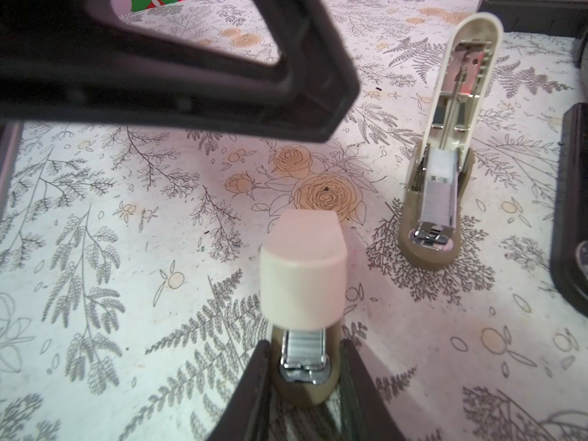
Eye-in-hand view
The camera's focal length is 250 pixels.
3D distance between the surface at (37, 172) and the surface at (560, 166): 14.0 in
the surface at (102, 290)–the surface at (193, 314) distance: 2.1 in
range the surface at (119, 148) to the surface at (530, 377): 10.7 in
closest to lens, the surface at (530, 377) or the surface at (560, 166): the surface at (530, 377)
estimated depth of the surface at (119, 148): 7.9 in
